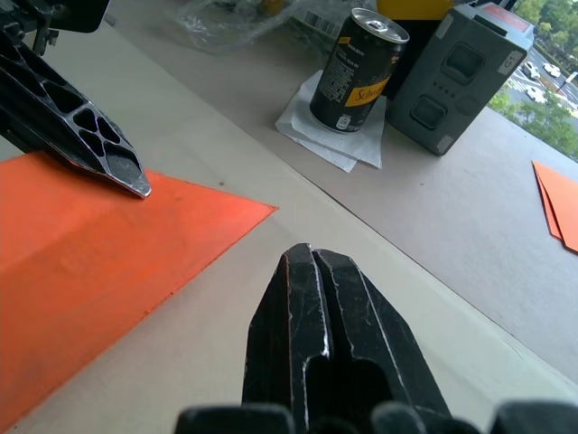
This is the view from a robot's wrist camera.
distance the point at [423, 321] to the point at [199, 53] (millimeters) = 318
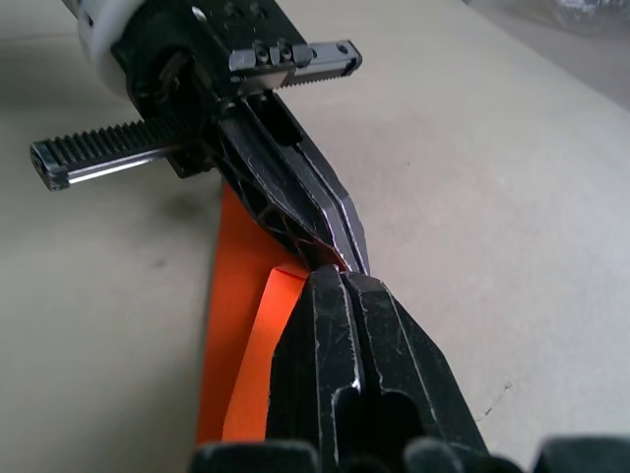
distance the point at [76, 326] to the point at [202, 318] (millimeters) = 35
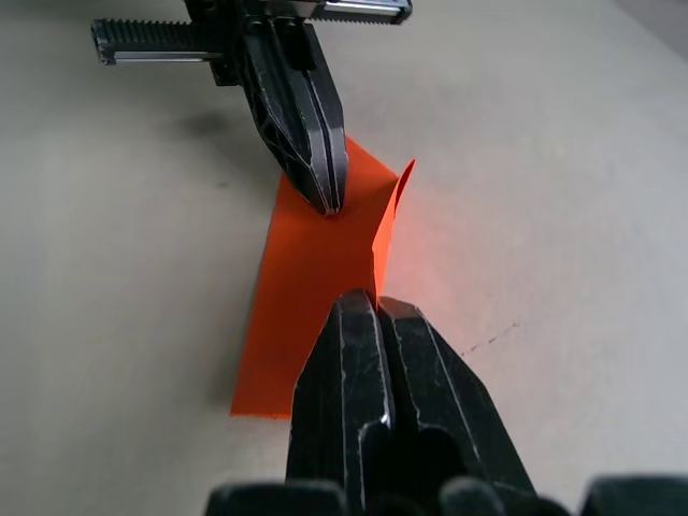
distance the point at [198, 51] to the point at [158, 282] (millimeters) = 86
